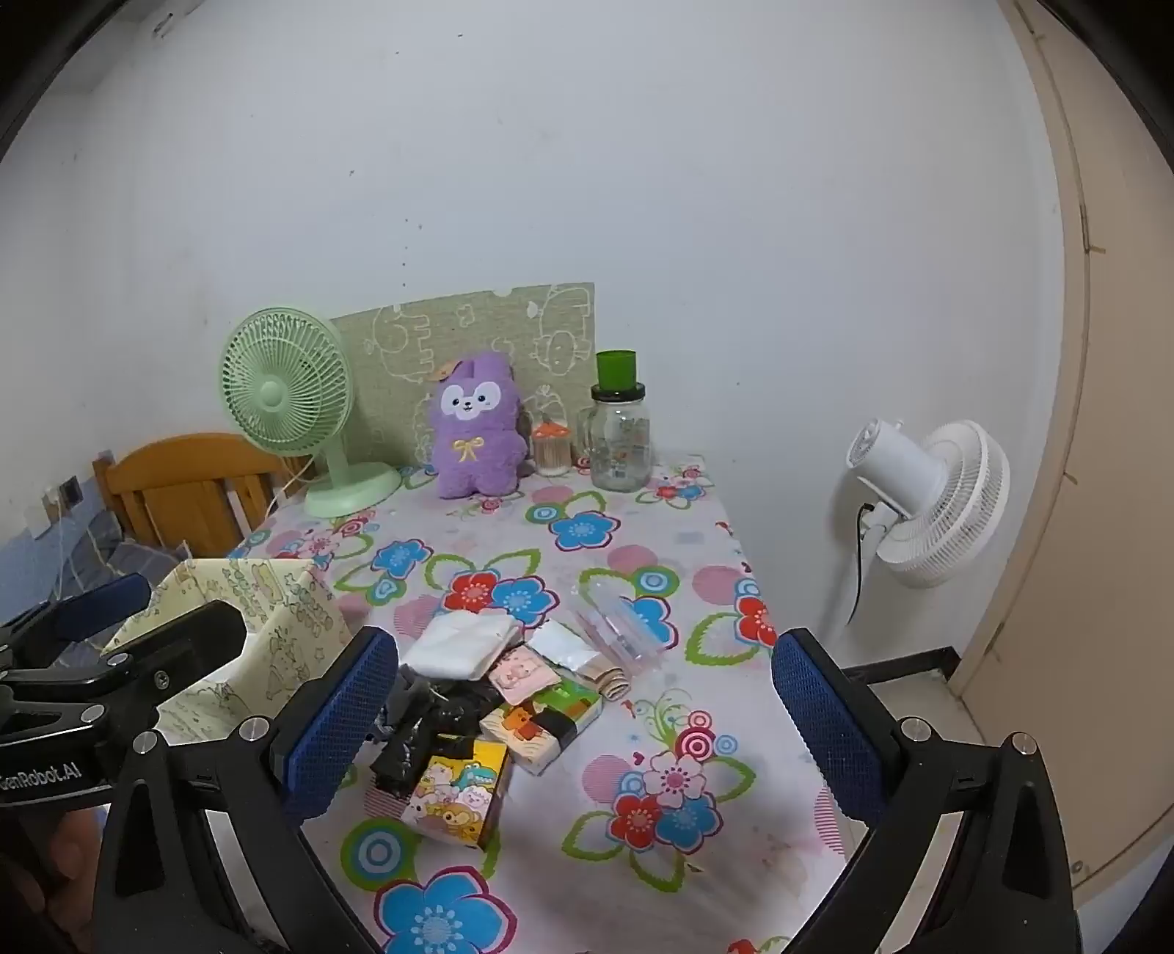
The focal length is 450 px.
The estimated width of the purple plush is 0.124 meters.
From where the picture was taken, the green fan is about 0.478 meters away.
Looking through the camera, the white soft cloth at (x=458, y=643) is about 0.324 meters away.
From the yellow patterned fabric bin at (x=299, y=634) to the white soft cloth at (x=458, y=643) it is 0.129 meters.
